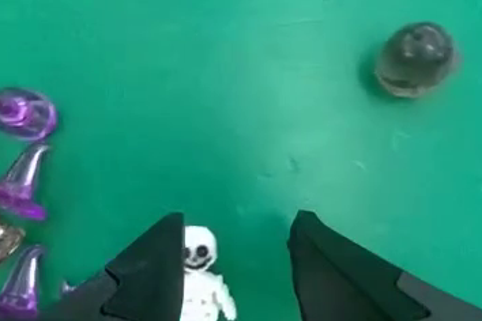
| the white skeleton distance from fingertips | 2.3cm |
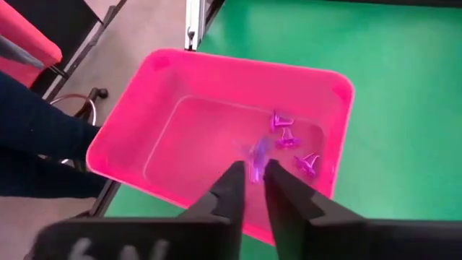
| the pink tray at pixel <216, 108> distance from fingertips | 14.9cm |
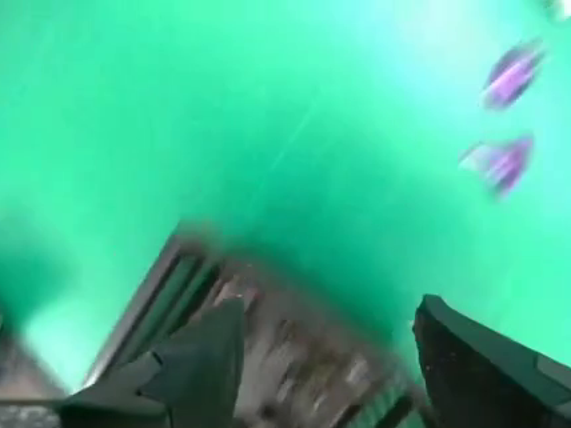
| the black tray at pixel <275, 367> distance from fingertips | 9.5cm |
